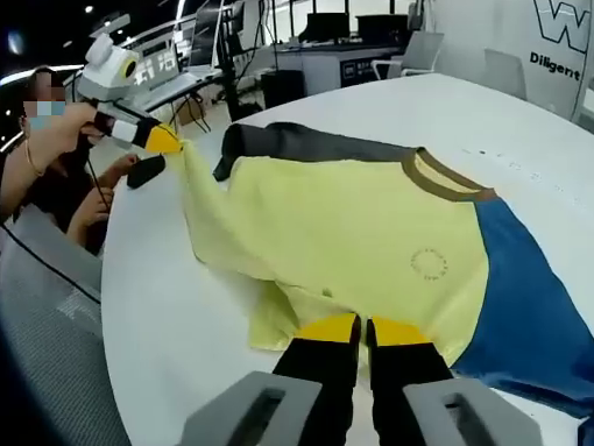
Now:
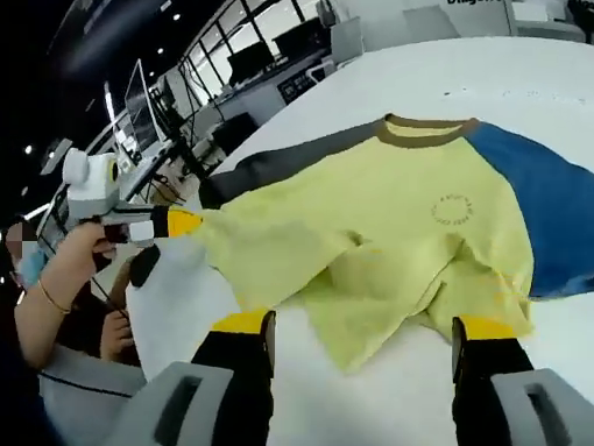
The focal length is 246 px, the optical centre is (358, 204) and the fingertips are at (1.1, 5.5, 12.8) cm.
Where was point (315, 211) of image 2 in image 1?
[313, 204]
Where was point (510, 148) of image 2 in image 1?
[509, 233]
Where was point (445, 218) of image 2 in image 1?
[419, 269]
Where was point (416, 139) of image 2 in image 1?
[433, 184]
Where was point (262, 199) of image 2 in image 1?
[273, 169]
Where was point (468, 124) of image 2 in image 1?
[485, 192]
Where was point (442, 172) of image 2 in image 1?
[438, 226]
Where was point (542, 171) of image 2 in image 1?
[523, 267]
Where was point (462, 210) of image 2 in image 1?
[437, 269]
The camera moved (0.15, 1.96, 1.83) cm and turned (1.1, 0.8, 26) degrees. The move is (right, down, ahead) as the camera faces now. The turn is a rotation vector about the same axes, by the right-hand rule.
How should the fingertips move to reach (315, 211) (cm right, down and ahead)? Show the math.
Same point in image 1: (313, 204)
Lens distortion: small
Without the rotation = (313, 204) rotated by (-1.1, -0.8, -26) degrees = (315, 229)
Parallax in y = 229 − 211 = 18 px
Pixels from centre = 229 − 204 = 25 px
Depth = (focal length × move down − pixels from centre × move ahead) ÷ parallax = (246 × 1.96 − 25 × 1.83) ÷ 18 = (482.16 − 45.75) ÷ 18 = 436.41 ÷ 18 = 24.2 cm
Right of the camera = (x − centre x) × depth ÷ focal length = (315 − 358) × 24.2 ÷ 246 = -4.2 cm
Down from the camera = (y − centre y) × depth ÷ focal length = (211 − 204) × 24.2 ÷ 246 = 0.7 cm
Offset = (right, down, depth) − fingertips = (-4.2, 0.7, 24.2) − (1.1, 5.5, 12.8) = (-5.3, -4.8, 11.4) cm
Between the fingers? no
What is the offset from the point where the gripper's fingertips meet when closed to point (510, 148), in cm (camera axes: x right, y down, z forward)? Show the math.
Same point in image 1: (509, 233)
Lens distortion: too large to triangulate
Depth by eye ≈ 21.0 cm
Right of the camera ≈ 15.3 cm
Down from the camera ≈ -5.7 cm
Offset = (right, down, depth) − fingertips = (15.3, -5.7, 21.0) − (1.1, 5.5, 12.8) = (14.2, -11.2, 8.2) cm
Between the fingers? no
